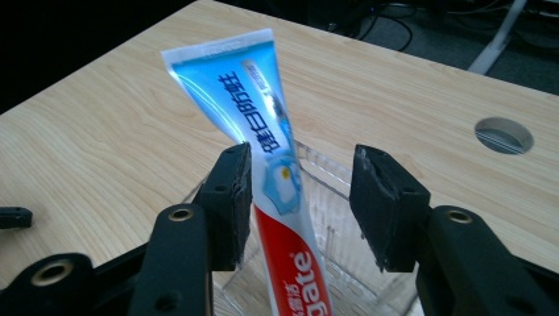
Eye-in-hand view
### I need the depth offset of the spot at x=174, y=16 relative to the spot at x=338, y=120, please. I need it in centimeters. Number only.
20.3

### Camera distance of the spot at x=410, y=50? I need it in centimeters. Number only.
140.7

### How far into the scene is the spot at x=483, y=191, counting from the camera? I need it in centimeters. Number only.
24.7

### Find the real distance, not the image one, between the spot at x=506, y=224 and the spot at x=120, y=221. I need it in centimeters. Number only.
33.5

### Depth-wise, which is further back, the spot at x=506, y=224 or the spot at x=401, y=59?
spot at x=401, y=59

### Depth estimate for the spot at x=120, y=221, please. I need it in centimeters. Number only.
27.0

